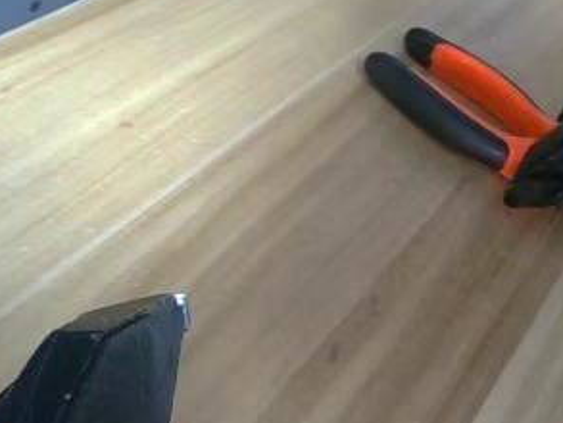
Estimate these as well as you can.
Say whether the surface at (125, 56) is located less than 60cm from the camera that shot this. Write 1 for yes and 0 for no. 1
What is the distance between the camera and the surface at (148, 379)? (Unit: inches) 3.6in.
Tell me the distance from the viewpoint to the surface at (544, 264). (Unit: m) 0.305m.
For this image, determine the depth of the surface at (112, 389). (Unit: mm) 80mm.
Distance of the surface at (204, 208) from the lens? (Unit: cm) 28.7cm.
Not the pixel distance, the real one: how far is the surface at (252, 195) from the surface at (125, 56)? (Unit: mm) 85mm.
